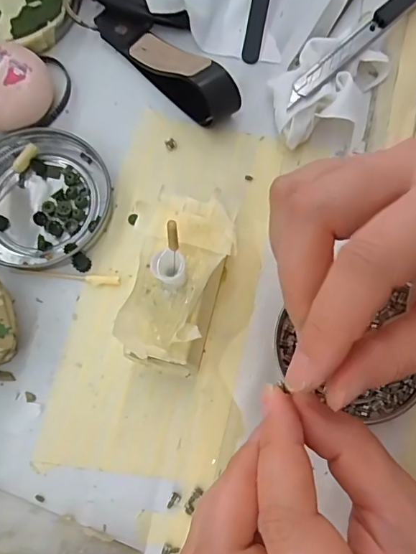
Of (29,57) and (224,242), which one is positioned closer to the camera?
(224,242)

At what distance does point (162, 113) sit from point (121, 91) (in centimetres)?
2.9

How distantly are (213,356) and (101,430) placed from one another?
0.219 feet

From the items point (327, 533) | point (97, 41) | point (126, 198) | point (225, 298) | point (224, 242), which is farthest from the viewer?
point (97, 41)

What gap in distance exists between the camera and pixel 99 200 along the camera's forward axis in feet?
0.86

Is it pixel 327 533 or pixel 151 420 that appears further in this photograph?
pixel 151 420

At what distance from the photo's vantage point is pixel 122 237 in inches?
10.03

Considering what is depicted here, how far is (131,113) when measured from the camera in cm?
27.9

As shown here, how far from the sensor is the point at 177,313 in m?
0.20

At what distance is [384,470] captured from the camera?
13.1 cm

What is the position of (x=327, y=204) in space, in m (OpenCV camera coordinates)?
(0.037, -0.021, 0.133)

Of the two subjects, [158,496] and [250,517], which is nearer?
[250,517]

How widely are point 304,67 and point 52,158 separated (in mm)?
150

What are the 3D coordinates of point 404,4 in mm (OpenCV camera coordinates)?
(113, -152, 261)

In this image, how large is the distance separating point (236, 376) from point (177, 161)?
126mm

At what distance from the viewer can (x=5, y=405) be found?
234mm

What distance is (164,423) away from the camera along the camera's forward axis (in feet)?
0.72

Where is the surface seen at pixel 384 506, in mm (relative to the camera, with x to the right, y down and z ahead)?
(56, 74, 126)

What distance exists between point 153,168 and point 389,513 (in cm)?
21.2

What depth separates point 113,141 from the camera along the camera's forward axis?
275 mm

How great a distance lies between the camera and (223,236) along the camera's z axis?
0.21m

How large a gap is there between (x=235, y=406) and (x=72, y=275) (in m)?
0.11

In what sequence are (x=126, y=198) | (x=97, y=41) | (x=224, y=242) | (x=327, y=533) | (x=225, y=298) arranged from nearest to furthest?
(x=327, y=533)
(x=224, y=242)
(x=225, y=298)
(x=126, y=198)
(x=97, y=41)
